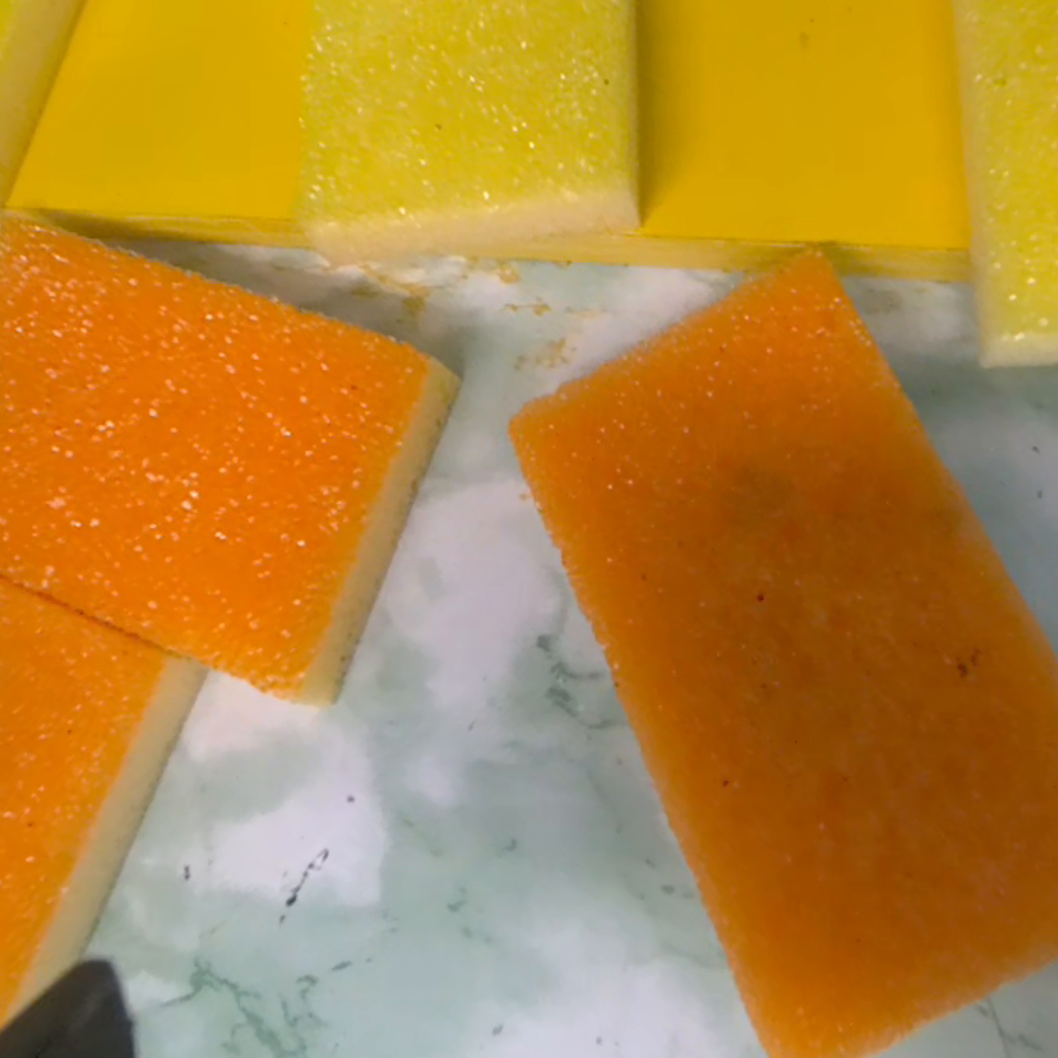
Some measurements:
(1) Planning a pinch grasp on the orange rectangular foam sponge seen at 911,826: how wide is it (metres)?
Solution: 0.067 metres
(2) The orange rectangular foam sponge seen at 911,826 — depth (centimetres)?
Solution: 16.4 centimetres
